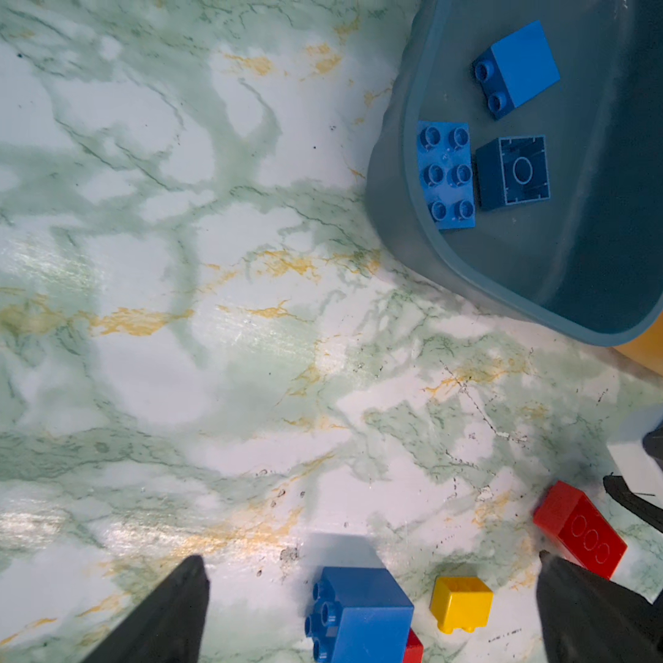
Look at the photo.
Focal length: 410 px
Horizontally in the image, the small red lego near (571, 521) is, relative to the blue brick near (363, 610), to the right.
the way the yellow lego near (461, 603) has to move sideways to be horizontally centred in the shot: left.
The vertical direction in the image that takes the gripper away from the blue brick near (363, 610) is up.
